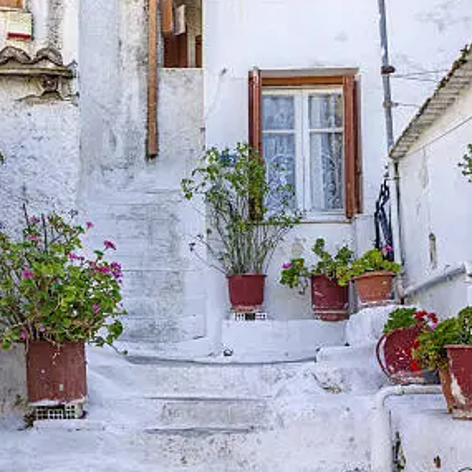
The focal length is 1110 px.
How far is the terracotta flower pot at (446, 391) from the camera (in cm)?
583.6
